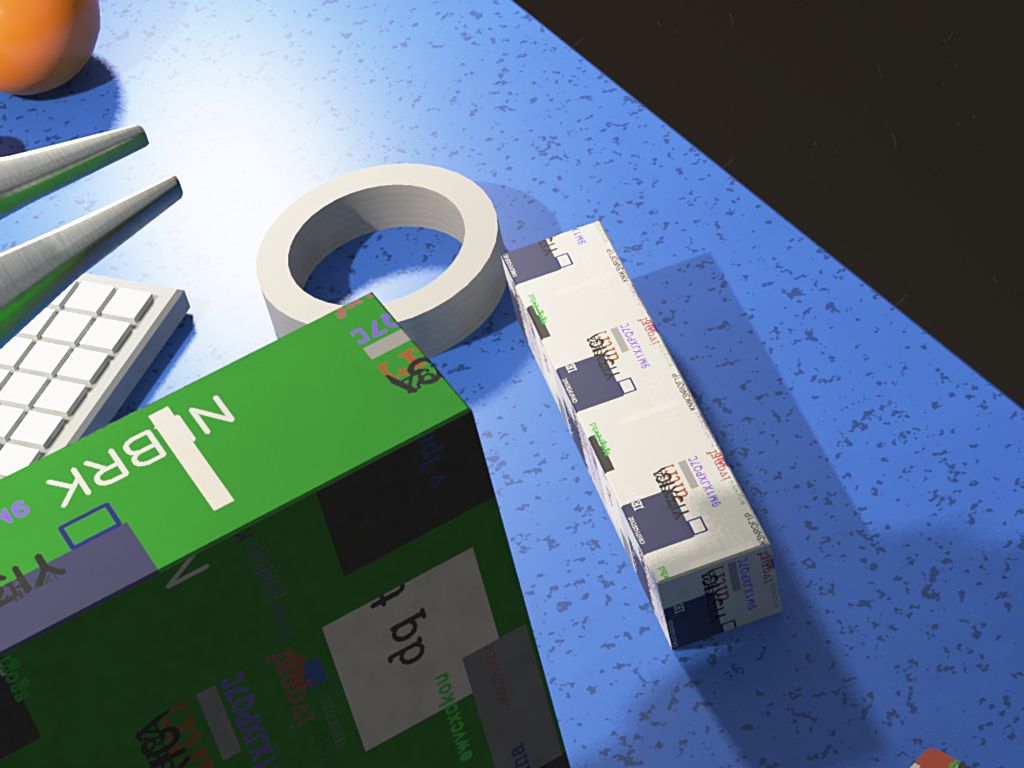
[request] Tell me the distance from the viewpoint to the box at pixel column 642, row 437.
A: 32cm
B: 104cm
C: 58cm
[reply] B
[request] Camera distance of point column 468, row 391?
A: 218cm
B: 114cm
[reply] B
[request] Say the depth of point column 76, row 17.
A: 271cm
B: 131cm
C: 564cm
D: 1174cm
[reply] B
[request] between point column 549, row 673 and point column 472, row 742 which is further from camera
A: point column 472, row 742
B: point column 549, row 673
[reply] B
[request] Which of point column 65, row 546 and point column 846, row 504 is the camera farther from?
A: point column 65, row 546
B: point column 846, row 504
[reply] B
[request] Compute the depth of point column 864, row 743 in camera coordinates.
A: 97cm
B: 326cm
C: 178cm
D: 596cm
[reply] A
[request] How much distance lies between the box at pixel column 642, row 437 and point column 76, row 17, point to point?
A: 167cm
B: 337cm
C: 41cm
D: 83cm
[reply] C
